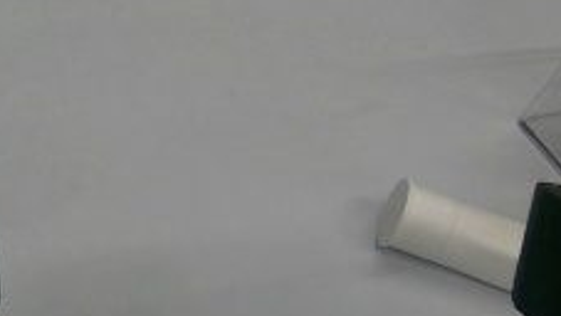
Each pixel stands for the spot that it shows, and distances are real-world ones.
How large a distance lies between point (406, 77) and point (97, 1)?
0.539 ft

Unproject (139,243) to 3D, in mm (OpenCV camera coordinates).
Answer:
(-50, 30, 185)

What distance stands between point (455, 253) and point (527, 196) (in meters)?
0.07

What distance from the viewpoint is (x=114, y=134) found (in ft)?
0.71

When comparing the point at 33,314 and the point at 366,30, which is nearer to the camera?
the point at 33,314

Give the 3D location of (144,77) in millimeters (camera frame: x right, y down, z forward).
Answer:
(-63, -37, 243)

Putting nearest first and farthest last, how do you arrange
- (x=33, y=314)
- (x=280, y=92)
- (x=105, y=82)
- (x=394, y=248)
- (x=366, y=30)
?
(x=33, y=314) → (x=394, y=248) → (x=105, y=82) → (x=280, y=92) → (x=366, y=30)

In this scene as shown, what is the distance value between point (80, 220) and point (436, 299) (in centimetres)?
13.2

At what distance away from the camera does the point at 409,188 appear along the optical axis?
19.9 centimetres

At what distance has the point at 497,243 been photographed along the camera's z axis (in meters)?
0.20

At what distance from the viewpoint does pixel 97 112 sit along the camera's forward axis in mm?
222

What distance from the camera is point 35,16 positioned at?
0.26 meters

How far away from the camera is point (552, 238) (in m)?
0.09

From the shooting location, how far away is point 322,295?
0.19 m

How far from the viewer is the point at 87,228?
0.18 meters

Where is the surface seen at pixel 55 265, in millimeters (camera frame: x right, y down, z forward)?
(-75, 36, 171)

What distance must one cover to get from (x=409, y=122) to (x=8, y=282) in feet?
0.62

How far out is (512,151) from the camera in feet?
0.88

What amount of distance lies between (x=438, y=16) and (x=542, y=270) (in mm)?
272

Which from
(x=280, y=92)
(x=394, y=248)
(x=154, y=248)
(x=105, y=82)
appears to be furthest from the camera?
(x=280, y=92)

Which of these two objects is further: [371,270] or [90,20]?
[90,20]

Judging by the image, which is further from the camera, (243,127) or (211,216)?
(243,127)

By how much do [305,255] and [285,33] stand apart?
0.14m
